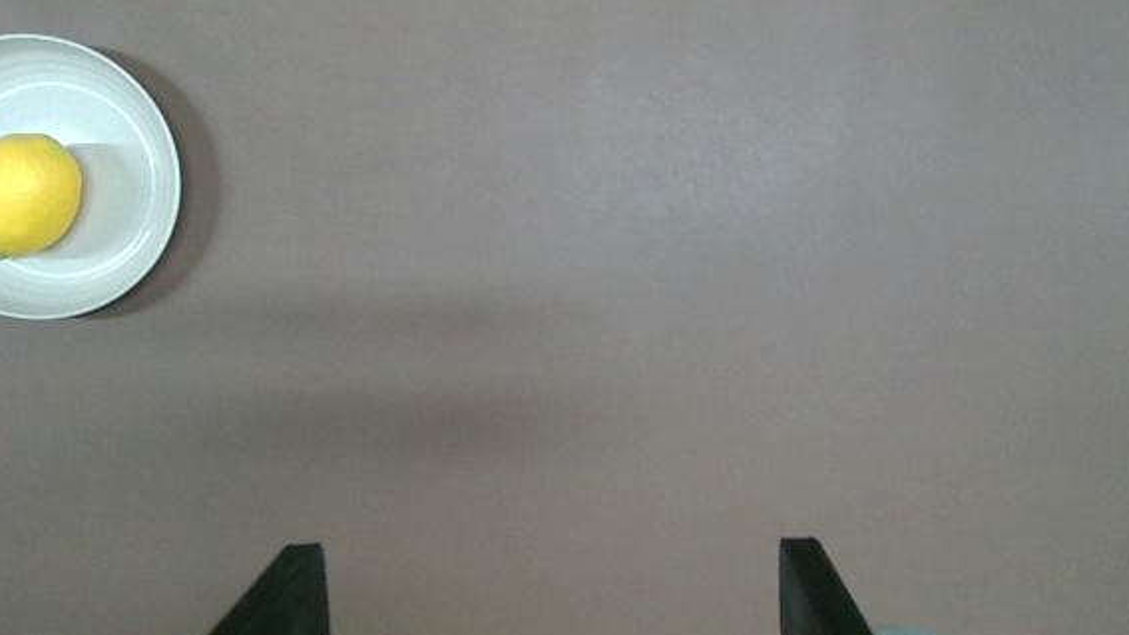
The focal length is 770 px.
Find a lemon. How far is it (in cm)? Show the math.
Position in the image: (18, 194)
Endpoints: (24, 134), (24, 253)
Apparent size = 253 − 134 = 119 px
True size ≈ 8.1 cm
Distance from the camera = focal length × true size ÷ apparent size = 770 × 8.1 ÷ 119 = 52.4 cm
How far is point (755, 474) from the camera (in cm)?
59.3
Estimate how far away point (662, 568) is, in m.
0.592
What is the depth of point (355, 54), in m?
0.562
